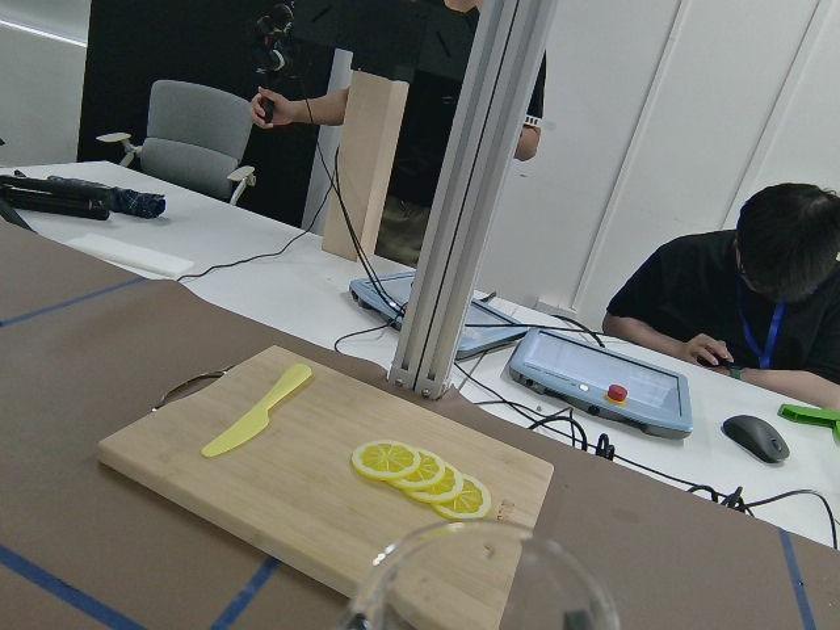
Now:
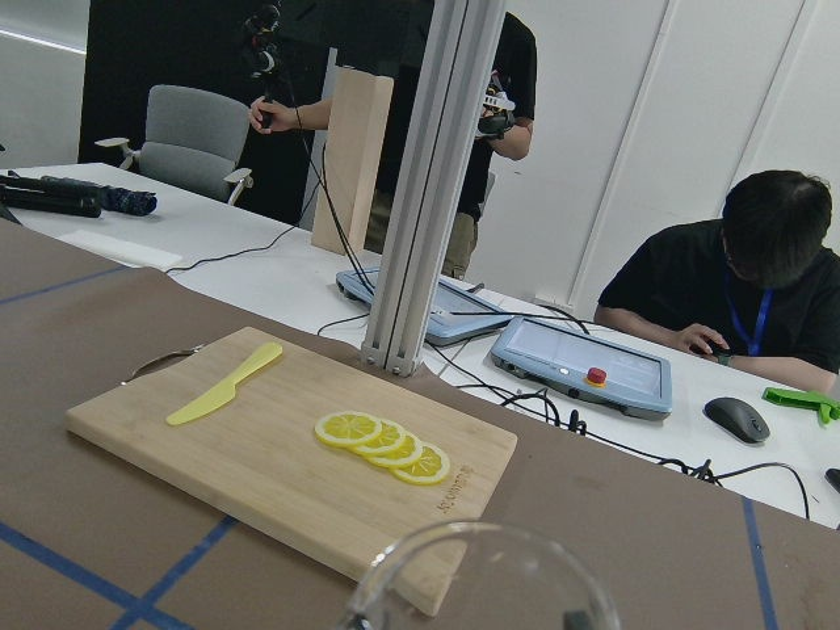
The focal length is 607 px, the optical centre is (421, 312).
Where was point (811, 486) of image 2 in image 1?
[835, 511]
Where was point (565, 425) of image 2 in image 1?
[592, 448]
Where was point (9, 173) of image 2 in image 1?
[16, 173]
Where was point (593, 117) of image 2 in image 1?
[601, 121]
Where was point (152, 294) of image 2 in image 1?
[173, 309]
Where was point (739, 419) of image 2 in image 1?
[759, 438]
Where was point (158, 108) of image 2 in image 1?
[160, 103]
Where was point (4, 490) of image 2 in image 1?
[39, 530]
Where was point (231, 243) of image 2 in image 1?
[242, 248]
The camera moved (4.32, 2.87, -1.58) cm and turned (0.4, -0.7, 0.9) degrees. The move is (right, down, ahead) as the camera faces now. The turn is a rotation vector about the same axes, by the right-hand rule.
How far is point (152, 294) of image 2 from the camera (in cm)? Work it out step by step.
Same point in image 1: (173, 309)
Lens distortion: small
Corrected for the turn = (173, 309) rotated by (-0.4, 0.7, -0.9) degrees = (182, 317)
Shift in x = 182 − 152 = 30 px
Pixels from centre = 182 − 421 = -239 px
Depth = (focal length × move right − pixels from centre × move ahead) / shift = (607 × 4.32 − (-239) × (-1.58)) / 30 = (2622.24 − 377.62) / 30 = 2244.62 / 30 = 74.8 cm
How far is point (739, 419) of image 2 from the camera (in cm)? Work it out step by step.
Same point in image 1: (759, 438)
Lens distortion: small
Corrected for the turn = (759, 438) rotated by (-0.4, 0.7, -0.9) degrees = (771, 438)
Shift in x = 771 − 739 = 32 px
Pixels from centre = 771 − 421 = 350 px
Depth = (focal length × move right − pixels from centre × move ahead) / shift = (607 × 4.32 − 350 × (-1.58)) / 32 = (2622.24 − (-553)) / 32 = 3175.24 / 32 = 99.2 cm
